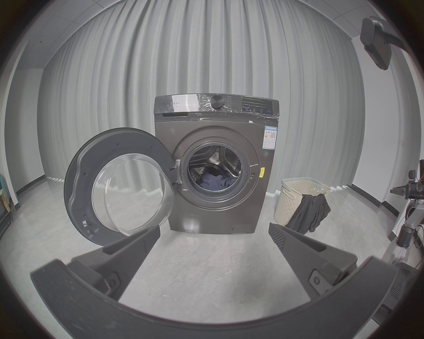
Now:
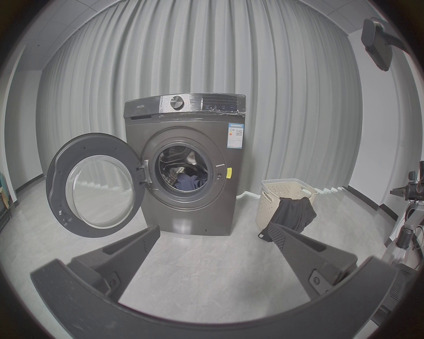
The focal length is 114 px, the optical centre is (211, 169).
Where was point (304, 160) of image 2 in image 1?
[313, 160]
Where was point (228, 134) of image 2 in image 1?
[264, 135]
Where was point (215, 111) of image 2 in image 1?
[253, 113]
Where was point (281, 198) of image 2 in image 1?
[303, 195]
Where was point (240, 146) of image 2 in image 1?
[273, 147]
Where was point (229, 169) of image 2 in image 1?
[262, 168]
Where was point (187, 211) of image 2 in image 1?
[217, 211]
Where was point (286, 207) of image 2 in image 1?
[307, 203]
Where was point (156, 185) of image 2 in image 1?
[186, 185]
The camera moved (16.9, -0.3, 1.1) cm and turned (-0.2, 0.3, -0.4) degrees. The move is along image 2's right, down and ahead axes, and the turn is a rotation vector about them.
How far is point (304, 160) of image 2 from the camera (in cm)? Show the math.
Match in image 1: (313, 160)
Lens distortion: too large to triangulate
Estimated depth: about 109.8 cm
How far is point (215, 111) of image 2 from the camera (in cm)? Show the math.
Match in image 1: (253, 113)
Lens distortion: too large to triangulate
Estimated depth: about 44.3 cm
